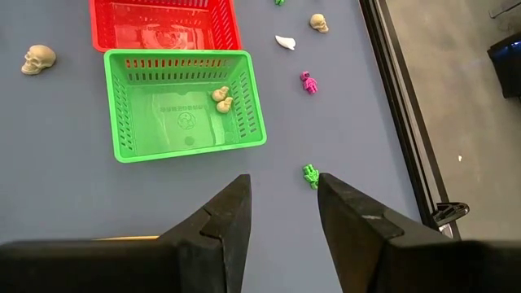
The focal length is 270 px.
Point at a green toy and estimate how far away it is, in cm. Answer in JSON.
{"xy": [312, 172], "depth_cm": 36.2}
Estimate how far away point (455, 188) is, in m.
1.817
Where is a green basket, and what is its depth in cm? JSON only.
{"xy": [168, 124], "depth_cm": 31.5}
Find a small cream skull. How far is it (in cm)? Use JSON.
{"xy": [41, 56], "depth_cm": 26.9}
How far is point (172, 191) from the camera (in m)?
0.301
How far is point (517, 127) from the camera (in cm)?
226.4
